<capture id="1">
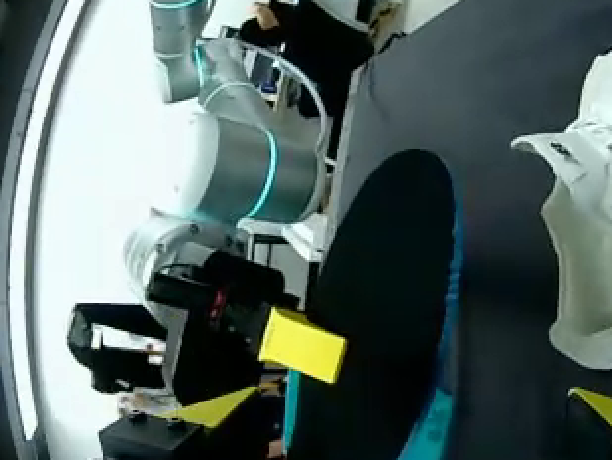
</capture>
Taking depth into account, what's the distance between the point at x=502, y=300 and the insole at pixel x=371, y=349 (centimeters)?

around 36.6 centimeters

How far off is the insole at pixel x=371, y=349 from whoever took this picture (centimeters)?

around 16.3 centimeters

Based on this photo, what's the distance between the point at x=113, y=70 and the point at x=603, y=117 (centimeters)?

around 348.6 centimeters

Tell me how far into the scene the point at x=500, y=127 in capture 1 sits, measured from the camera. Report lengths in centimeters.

around 50.3 centimeters

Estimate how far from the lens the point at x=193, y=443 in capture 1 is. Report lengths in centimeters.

around 7.2 centimeters

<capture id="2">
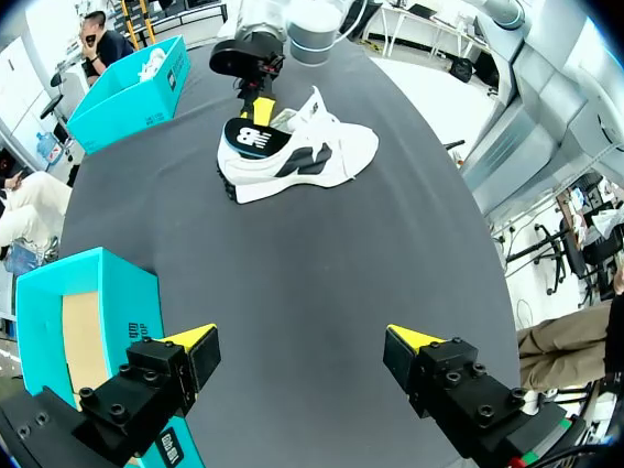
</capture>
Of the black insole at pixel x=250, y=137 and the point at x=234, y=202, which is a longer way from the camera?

the point at x=234, y=202

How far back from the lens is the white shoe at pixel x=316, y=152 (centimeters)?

around 34.7 centimeters

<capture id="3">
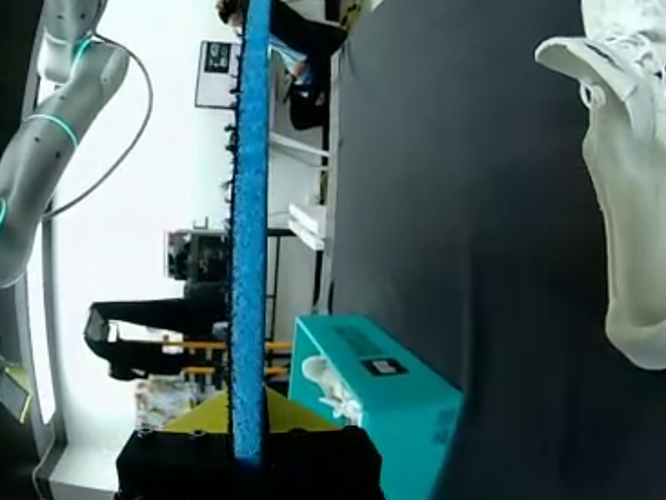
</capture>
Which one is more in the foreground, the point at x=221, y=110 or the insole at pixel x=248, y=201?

the insole at pixel x=248, y=201

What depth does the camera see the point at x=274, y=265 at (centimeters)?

around 325.7 centimeters

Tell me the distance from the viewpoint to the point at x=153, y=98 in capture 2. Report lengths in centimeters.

around 37.4 centimeters

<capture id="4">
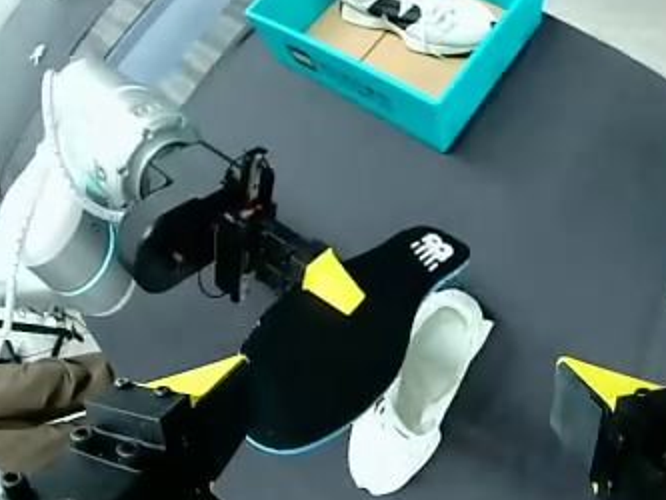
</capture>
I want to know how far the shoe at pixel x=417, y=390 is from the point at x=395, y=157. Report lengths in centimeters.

around 33.6 centimeters

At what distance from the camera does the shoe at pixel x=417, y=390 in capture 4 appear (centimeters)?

around 44.3 centimeters

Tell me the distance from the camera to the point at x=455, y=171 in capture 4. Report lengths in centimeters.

around 57.0 centimeters

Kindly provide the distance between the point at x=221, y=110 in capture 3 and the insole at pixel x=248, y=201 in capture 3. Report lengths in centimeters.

around 328.5 centimeters

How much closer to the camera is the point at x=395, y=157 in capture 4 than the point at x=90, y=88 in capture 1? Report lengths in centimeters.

234.0 centimeters

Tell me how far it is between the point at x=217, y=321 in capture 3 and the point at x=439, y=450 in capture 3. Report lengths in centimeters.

around 211.6 centimeters

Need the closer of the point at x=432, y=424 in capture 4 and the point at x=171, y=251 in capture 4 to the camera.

the point at x=171, y=251 in capture 4

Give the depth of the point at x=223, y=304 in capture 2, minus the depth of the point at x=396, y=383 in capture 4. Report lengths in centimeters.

-13.1 centimeters

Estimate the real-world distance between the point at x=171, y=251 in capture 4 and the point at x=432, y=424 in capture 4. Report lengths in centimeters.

around 29.6 centimeters

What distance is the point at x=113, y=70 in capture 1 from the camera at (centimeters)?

around 297.7 centimeters

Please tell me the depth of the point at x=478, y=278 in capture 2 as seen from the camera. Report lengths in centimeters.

around 36.3 centimeters

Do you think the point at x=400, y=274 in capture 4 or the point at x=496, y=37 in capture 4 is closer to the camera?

the point at x=400, y=274 in capture 4

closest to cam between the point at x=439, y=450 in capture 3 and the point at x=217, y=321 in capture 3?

the point at x=439, y=450 in capture 3

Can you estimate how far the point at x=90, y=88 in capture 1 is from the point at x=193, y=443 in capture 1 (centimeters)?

around 357.4 centimeters

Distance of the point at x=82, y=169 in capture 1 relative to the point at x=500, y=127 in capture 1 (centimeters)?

around 325.1 centimeters

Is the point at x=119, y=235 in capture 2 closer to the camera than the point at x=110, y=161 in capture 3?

yes

